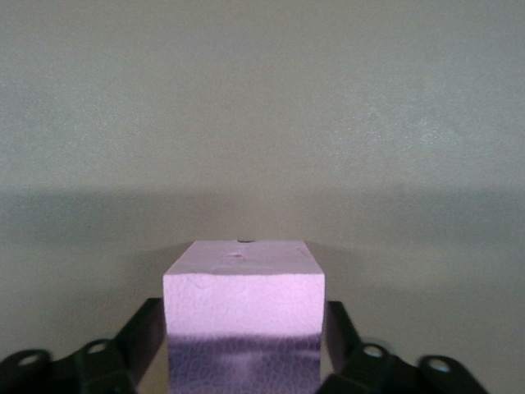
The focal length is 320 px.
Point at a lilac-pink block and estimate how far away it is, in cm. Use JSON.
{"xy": [244, 301], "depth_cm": 11.3}
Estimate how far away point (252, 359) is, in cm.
11.5
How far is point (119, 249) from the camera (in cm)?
17.4
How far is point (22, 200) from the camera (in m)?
0.17
